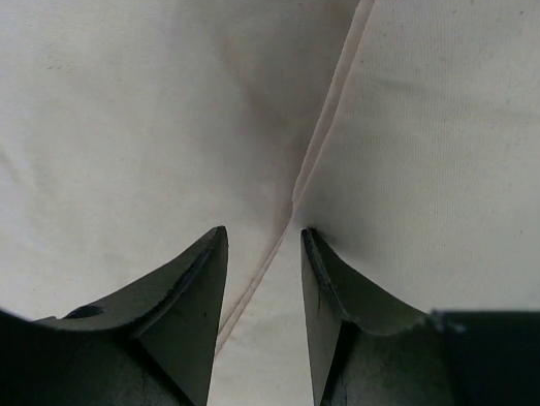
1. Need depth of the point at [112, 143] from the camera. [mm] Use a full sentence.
The point at [112, 143] lies at roughly 167 mm from the camera.
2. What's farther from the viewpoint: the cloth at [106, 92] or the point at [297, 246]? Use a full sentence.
Looking at the cloth at [106, 92] and the point at [297, 246], the one further back is the point at [297, 246].
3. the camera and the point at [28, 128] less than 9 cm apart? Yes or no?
No.
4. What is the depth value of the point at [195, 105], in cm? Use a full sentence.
The distance from the camera to the point at [195, 105] is 15.8 cm.
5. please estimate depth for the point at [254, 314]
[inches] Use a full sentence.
Along the camera's viewing axis, the point at [254, 314] is 8.8 in out.
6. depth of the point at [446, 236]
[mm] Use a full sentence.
The z-distance from the camera to the point at [446, 236] is 174 mm.
